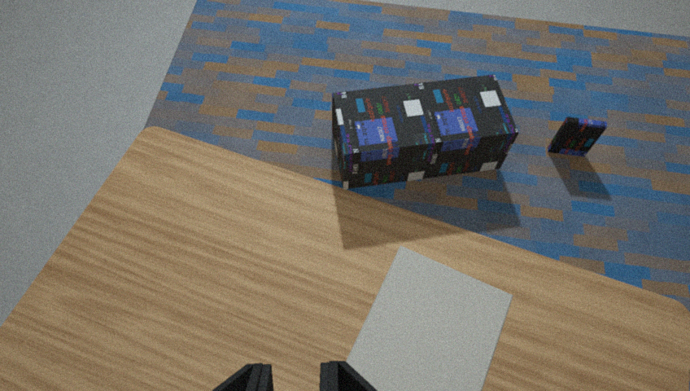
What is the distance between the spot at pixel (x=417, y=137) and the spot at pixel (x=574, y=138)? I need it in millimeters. 199
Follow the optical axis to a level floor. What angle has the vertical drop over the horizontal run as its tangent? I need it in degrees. 60
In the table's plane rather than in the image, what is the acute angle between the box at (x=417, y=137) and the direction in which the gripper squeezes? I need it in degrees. 8
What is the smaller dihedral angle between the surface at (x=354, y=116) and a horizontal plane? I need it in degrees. 0
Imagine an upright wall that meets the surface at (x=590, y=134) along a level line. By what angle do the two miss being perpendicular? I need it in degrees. 90
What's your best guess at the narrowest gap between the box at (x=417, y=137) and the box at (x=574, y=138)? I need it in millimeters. 66
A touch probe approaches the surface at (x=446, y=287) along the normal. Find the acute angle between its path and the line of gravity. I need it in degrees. 0
